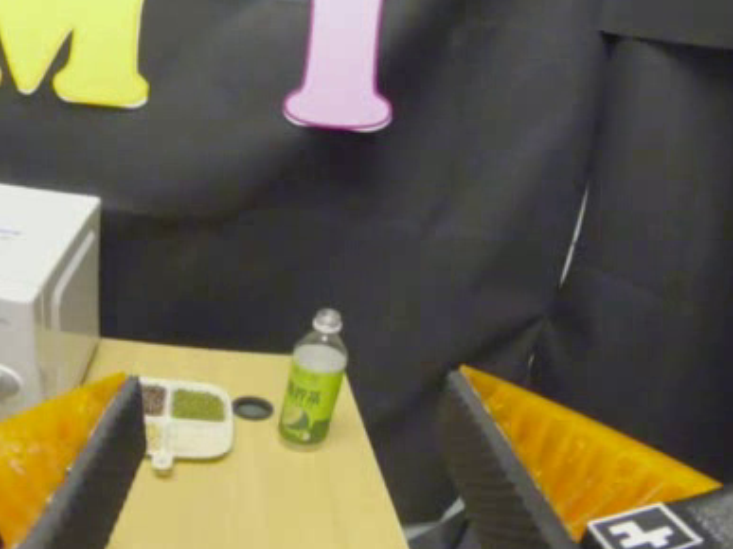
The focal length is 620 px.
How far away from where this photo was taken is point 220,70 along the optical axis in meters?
0.843

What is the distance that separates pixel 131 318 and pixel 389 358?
1.508 feet

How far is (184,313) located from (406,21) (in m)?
0.646

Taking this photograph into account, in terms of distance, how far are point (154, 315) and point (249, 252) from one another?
0.204 metres

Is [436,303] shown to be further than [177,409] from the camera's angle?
Yes

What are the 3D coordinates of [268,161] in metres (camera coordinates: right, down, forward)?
(-0.149, -0.193, 0.901)

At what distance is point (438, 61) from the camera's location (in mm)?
904

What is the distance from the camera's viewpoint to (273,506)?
60.6cm

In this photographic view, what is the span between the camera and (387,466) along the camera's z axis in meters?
1.234

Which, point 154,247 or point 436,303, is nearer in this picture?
point 154,247

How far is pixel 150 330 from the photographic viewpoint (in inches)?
38.73

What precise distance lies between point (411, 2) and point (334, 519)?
0.810 metres

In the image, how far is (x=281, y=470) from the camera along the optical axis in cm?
66.6

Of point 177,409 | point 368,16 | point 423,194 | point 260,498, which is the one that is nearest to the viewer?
point 260,498

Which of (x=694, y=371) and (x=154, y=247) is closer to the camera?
(x=694, y=371)

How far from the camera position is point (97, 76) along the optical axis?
0.806m

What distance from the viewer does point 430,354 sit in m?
1.120

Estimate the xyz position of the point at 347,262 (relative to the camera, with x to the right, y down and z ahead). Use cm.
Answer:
(-3.1, -2.2, 100.6)

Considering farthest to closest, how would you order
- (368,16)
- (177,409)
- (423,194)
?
(423,194)
(368,16)
(177,409)

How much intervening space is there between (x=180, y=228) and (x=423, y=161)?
0.406m

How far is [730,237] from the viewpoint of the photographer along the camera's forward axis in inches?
28.82

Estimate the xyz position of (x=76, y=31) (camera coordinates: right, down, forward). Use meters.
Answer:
(-0.434, -0.403, 0.766)

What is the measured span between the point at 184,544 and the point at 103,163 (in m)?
0.642
